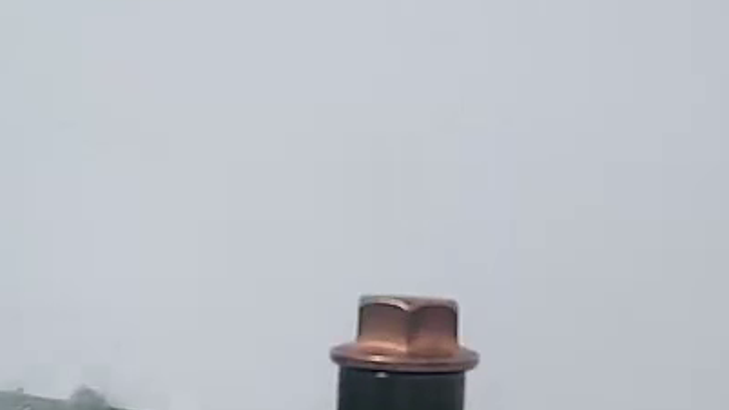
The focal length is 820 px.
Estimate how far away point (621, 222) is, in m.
0.41
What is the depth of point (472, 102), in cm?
41.6
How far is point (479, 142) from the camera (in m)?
0.42
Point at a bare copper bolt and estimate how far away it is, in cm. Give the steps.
Location: (407, 332)
Edge pixels: (403, 371), (406, 299)
Apparent size = √((406 - 403)² + (371 - 299)²) = 72 px
Real size ≈ 1.0 cm
Depth = focal length × real size / apparent size = 820 × 1.0 / 72 = 11.4 cm
